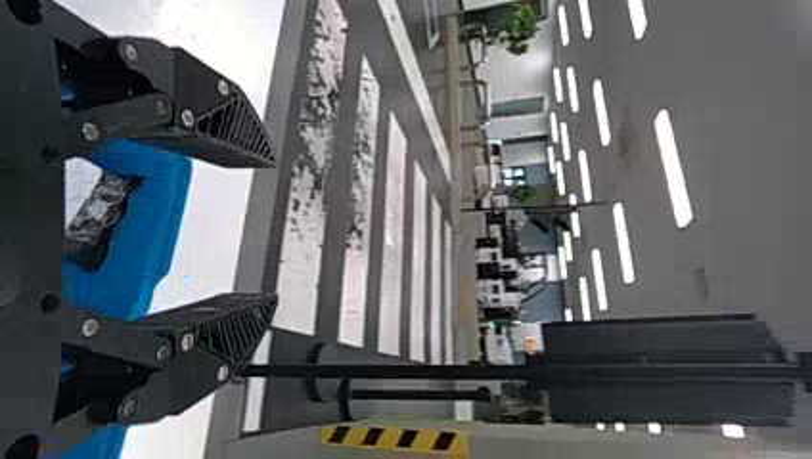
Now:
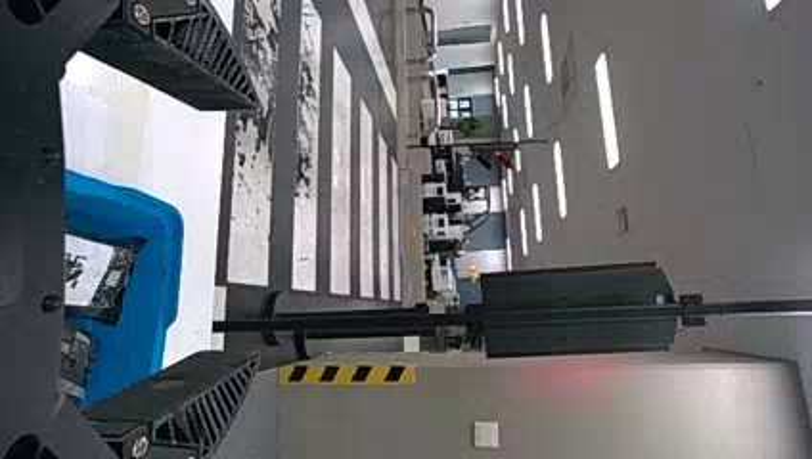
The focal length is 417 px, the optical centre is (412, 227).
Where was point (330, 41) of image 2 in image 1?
[387, 106]
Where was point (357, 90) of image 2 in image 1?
[412, 155]
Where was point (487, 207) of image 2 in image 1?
[544, 275]
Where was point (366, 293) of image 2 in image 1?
[416, 357]
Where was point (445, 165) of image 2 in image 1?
[499, 230]
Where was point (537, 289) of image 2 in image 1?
[610, 341]
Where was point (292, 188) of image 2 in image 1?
[344, 239]
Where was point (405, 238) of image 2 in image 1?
[458, 302]
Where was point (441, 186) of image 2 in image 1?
[495, 251]
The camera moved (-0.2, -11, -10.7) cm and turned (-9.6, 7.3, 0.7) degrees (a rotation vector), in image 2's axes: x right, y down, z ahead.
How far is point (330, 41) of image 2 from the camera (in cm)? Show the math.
In image 1: (387, 106)
Lens distortion: small
Without the rotation = (387, 106) rotated by (9.6, -7.3, -0.7) degrees = (327, 23)
Disparity in y = 23 − 41 = -18 px
Pixels from centre = 23 − 227 = -204 px
Depth = (focal length × move down − pixels from centre × move ahead) ÷ disparity = (417 × (-11) − (-204) × (-10.7)) ÷ (-18) = (-4587 − 2182.8) ÷ (-18) = -6769.8 ÷ (-18) = 376.1 cm
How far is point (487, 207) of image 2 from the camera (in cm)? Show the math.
In image 1: (544, 275)
Lens distortion: small
Without the rotation = (544, 275) rotated by (9.6, -7.3, -0.7) degrees = (487, 203)
Disparity in y = 203 − 207 = -4 px, too small to triangulate
Estimated depth ≈ 1080.2 cm
